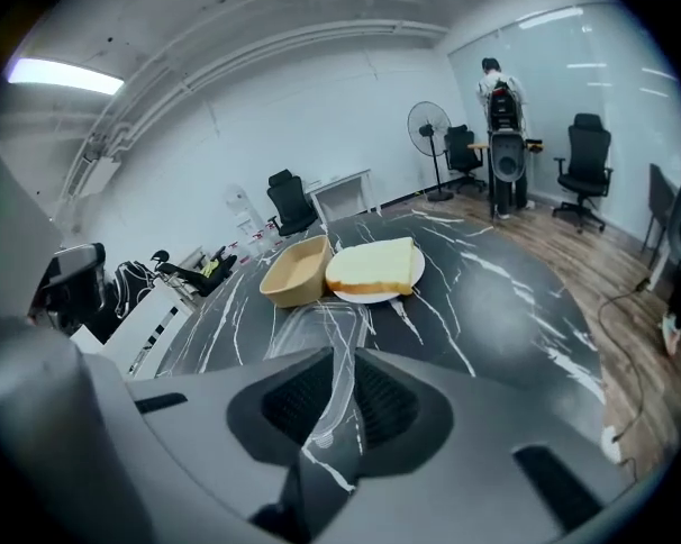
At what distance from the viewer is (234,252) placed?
8.254 ft

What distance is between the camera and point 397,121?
200.4 centimetres

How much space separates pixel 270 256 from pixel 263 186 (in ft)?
7.445

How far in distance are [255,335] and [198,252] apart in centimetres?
297.2

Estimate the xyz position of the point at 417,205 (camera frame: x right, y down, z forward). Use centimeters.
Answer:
(116.9, -101.6, 234.8)

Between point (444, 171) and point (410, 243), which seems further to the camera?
point (444, 171)

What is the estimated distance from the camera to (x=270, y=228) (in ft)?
7.681

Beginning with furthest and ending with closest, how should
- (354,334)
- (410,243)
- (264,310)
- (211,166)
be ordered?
(211,166), (264,310), (410,243), (354,334)

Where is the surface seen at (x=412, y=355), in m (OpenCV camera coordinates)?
(0.071, 0.083, 0.150)

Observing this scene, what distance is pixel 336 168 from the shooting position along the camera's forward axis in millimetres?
2275

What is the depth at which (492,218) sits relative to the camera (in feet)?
4.629

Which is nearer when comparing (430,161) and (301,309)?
(301,309)

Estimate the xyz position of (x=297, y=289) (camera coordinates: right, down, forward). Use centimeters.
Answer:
(-6.3, 2.6, 24.5)

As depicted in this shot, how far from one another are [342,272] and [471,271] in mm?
182

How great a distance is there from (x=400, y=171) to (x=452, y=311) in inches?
114.97

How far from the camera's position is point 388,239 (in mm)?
338

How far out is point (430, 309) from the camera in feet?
0.594

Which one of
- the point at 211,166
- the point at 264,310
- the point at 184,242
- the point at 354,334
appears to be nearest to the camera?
the point at 354,334

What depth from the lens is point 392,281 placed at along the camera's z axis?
198 mm

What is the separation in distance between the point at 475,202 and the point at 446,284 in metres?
2.478

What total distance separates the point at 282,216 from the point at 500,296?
2491 millimetres

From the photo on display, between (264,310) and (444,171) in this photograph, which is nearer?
(264,310)

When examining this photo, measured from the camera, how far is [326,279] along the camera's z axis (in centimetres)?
25.0
